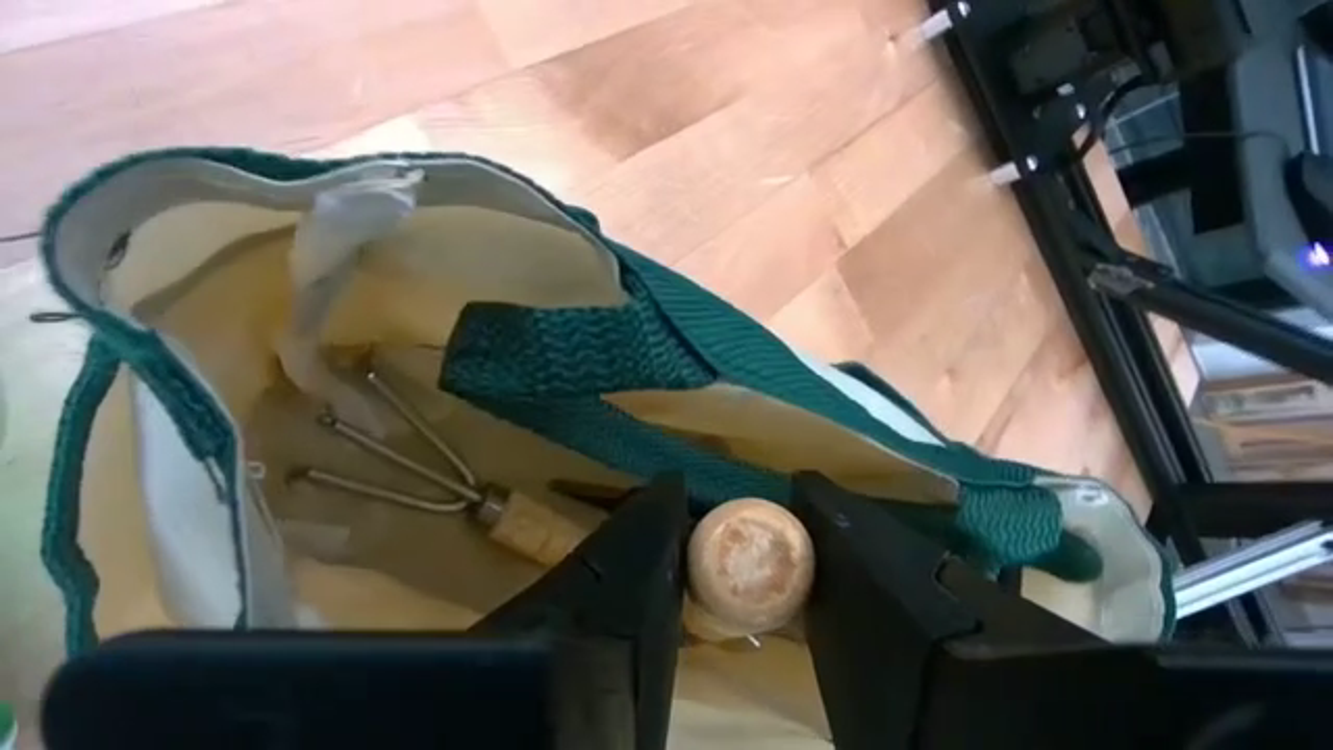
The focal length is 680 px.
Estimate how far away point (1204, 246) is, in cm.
65.6
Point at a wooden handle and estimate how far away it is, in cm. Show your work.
Position in the image: (752, 563)
Edges: (746, 638), (753, 498)
Size in pixels = sqrt((753 - 746)^2 + (638 - 498)^2) = 140 px
Actual size ≈ 1.8 cm
Depth = focal length * actual size / size in pixels = 680 * 1.8 / 140 = 8.7 cm
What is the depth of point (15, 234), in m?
0.17
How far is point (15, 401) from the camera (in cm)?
16.7
